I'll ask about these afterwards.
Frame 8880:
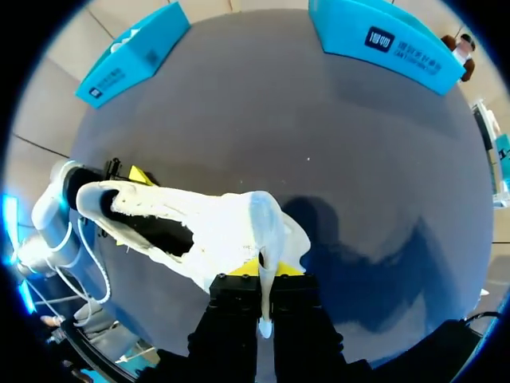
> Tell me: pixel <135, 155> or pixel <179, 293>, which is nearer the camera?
pixel <179, 293>
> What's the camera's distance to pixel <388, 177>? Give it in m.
roughly 0.188 m
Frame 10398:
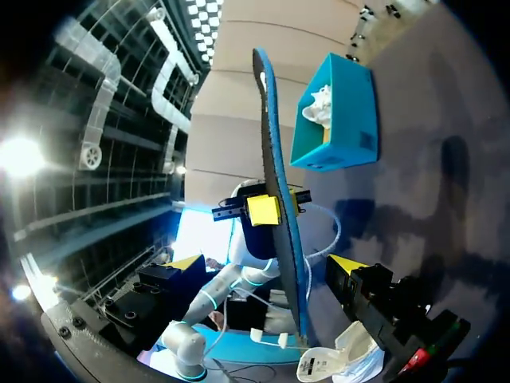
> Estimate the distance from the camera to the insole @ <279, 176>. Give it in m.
roughly 0.104 m
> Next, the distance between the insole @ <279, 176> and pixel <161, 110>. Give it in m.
roughly 5.569 m
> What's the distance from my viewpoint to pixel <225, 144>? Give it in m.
roughly 1.790 m
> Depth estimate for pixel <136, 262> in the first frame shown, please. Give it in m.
roughly 0.212 m
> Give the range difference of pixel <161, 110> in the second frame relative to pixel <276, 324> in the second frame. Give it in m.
roughly 2.837 m
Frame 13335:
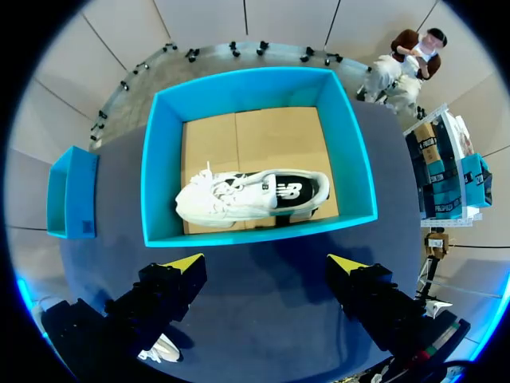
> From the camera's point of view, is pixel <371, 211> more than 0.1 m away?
yes
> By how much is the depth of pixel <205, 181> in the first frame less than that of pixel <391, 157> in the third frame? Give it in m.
0.165 m
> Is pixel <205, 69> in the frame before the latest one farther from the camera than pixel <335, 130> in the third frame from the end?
yes
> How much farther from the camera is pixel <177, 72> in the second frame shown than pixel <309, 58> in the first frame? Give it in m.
3.650 m
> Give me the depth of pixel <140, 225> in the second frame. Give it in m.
roughly 4.260 m
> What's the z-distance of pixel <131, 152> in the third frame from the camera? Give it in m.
roughly 0.377 m
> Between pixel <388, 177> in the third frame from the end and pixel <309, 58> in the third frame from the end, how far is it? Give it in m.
roughly 0.250 m
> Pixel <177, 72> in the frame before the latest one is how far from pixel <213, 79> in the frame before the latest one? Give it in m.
roughly 4.133 m
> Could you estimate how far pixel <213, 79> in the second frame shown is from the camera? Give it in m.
roughly 1.697 m
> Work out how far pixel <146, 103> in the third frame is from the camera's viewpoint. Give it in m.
roughly 1.251 m
